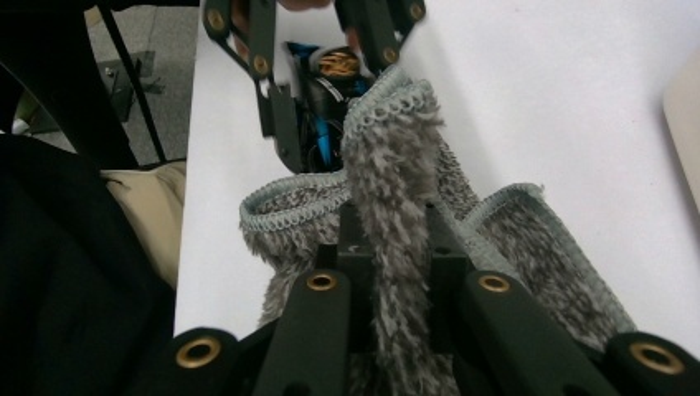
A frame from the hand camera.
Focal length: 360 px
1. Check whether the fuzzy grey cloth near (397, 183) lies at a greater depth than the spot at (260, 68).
No.
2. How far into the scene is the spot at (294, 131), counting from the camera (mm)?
148 mm.
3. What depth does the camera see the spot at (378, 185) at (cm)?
8.5 cm.
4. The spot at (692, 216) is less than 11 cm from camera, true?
No.
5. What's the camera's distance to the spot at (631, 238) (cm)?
18.5 cm.
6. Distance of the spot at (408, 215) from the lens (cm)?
8.2 cm.
